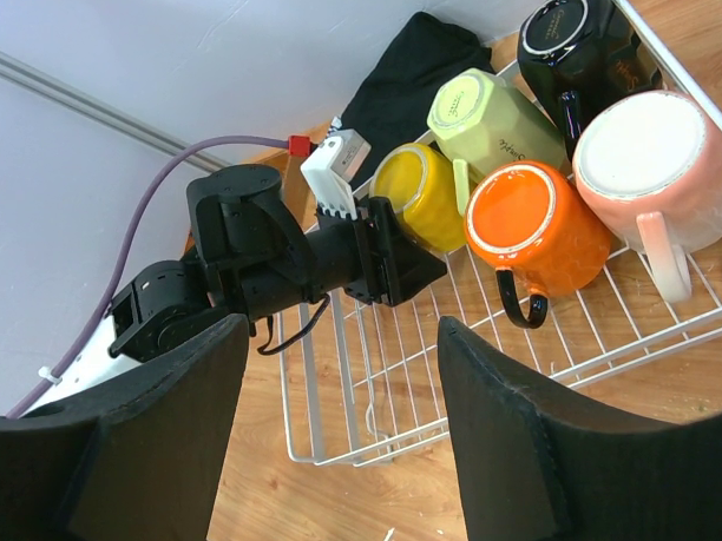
How far is the spot at (689, 228) from where the picture was taken? [millimeters]
Answer: 286
Camera distance of the spot at (362, 259)? [millimeters]
Answer: 403
Can you tell me which is farther away, the spot at (118, 78) or the spot at (100, 375)?
Answer: spot at (118, 78)
Depth reading at the spot at (182, 382)? [millimeters]
Answer: 95
Work out which of the spot at (648, 249) and the spot at (616, 301) is closer to the camera.
Answer: spot at (648, 249)
